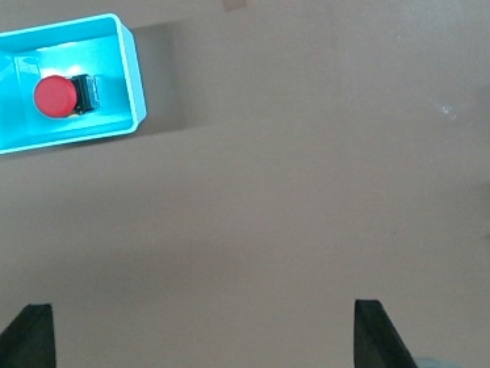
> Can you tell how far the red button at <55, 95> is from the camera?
Depth: 45.6 cm.
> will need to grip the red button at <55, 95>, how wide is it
Close to 3.8 cm.
